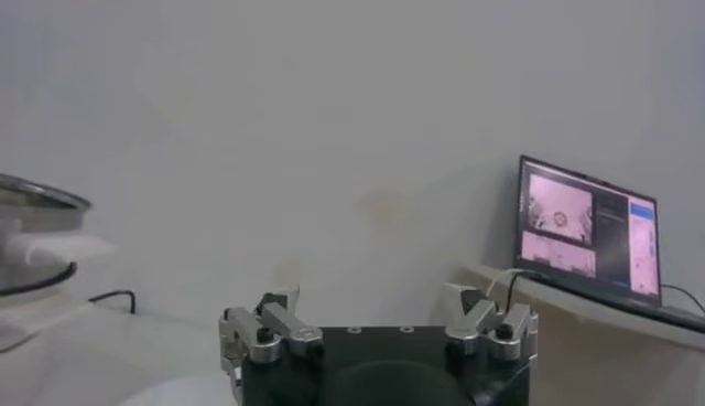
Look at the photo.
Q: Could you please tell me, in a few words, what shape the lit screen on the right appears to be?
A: Roughly rectangular, seen at an angle
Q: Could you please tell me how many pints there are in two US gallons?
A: Sixteen US pints
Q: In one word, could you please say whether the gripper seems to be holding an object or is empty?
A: Empty
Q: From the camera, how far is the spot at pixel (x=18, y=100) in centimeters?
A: 66.3 centimeters
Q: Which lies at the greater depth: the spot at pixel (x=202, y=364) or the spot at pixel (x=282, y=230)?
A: the spot at pixel (x=282, y=230)
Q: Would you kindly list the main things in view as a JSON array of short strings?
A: ["laptop", "black and silver gripper", "round metallic object", "black cables", "pale wall", "light-coloured ledge"]
